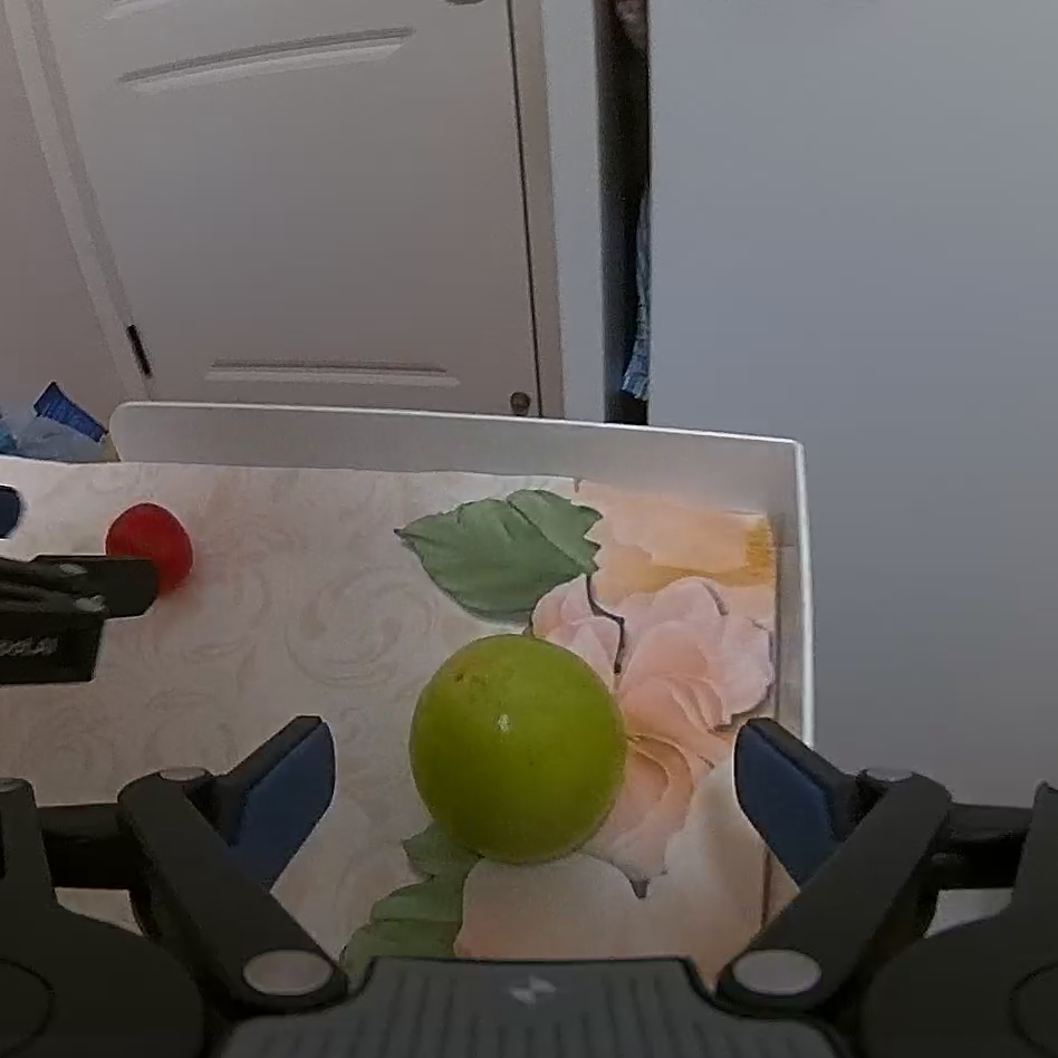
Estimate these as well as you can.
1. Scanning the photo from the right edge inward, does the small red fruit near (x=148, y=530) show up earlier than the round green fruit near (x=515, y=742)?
No.
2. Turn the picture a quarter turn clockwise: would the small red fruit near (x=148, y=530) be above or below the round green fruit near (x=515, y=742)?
Above.
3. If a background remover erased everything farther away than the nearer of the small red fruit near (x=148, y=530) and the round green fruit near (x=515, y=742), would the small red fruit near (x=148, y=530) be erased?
Yes.
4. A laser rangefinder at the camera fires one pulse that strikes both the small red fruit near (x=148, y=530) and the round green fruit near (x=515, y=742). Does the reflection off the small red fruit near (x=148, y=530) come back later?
Yes.
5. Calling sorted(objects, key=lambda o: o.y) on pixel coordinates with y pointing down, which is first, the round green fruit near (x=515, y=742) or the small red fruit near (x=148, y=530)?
The small red fruit.
